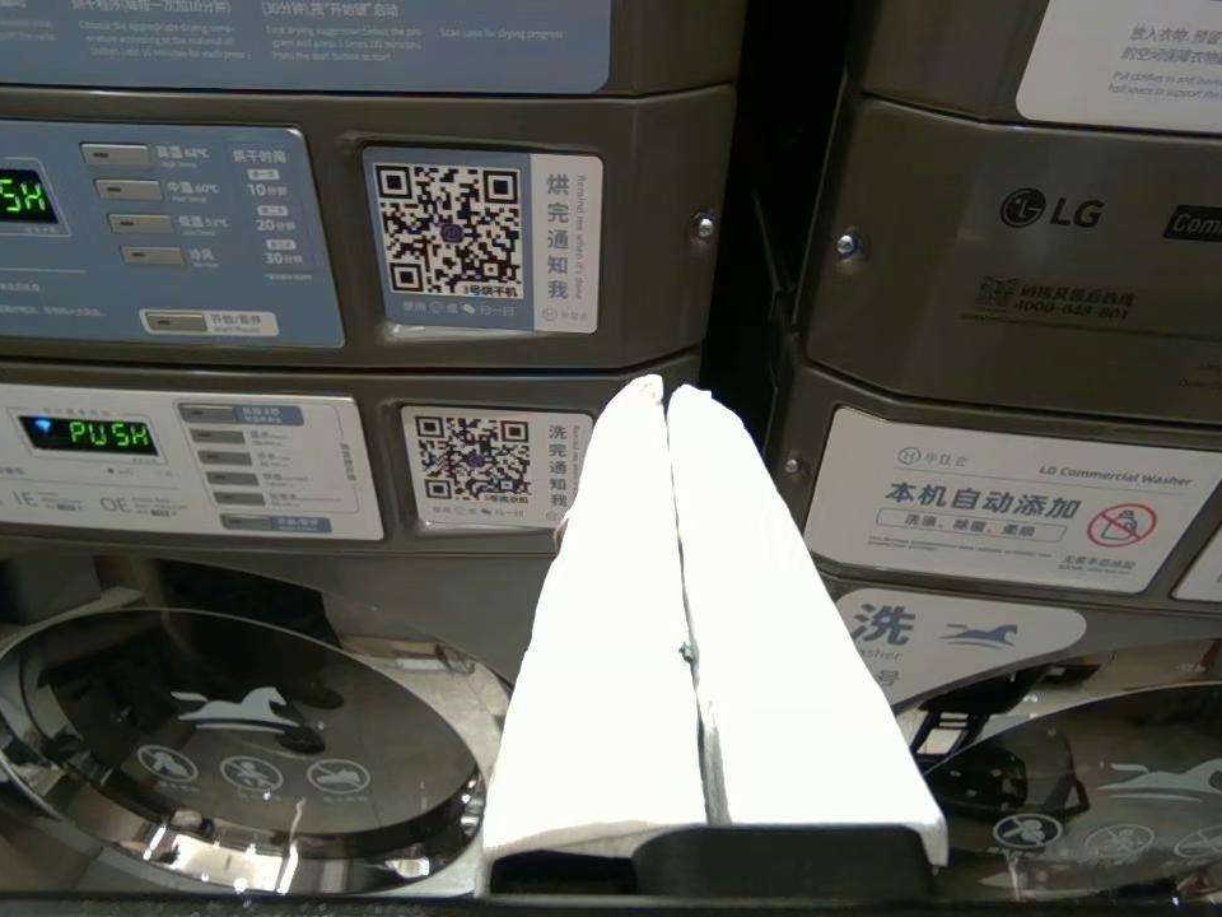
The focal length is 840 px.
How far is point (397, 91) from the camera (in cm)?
32.1
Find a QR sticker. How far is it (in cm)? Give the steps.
Position in the image: (449, 205)
Endpoints: (382, 231), (523, 231)
Size in the image = 523 - 382 = 141 px
Real size ~ 6.2 cm
Distance from the camera = focal length * real size / size in the image = 840 * 6.2 / 141 = 36.9 cm
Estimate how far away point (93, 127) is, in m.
0.330
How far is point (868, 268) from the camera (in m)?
0.374
